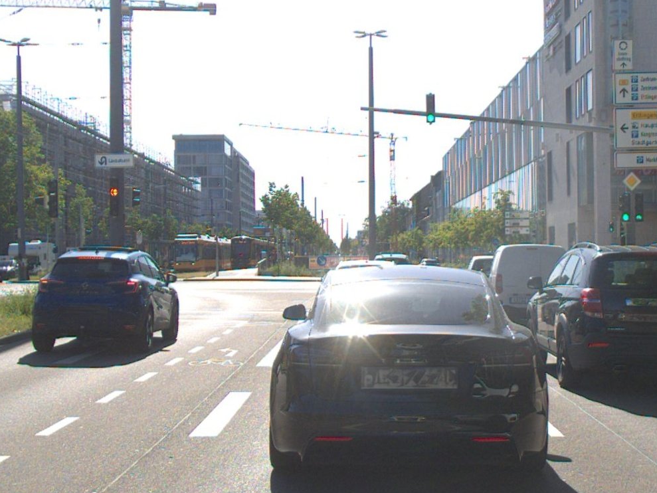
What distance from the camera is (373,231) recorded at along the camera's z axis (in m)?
67.5

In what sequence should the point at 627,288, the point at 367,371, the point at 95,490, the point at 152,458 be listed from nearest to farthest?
the point at 367,371 < the point at 95,490 < the point at 152,458 < the point at 627,288

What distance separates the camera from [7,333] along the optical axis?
19236 mm

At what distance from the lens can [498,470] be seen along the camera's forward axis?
7202 millimetres

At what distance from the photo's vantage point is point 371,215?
6746 centimetres

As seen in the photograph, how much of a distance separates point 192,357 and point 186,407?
539cm

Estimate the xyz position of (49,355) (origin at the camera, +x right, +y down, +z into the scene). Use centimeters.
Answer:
(-425, 158, 1670)

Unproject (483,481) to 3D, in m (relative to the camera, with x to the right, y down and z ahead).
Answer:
(1.05, 1.52, 7.20)

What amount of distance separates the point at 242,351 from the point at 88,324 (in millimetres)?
2553

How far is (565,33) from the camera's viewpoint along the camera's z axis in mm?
74570

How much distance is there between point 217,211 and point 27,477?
61008 millimetres

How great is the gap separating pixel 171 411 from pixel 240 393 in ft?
4.74

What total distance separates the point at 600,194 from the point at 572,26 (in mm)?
13185

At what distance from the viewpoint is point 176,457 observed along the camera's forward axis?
8495 mm

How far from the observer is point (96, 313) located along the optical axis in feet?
54.5

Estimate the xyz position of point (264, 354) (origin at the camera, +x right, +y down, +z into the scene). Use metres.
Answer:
(-1.01, 1.63, 17.08)

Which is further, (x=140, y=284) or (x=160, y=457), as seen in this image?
(x=140, y=284)

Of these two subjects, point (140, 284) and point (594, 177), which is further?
point (594, 177)

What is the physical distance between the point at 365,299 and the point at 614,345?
5696 millimetres

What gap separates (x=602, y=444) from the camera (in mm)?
8875

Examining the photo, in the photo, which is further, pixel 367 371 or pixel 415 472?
pixel 415 472

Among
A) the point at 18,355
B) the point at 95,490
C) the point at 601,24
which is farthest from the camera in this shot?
the point at 601,24

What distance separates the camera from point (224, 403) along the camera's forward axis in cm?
1133
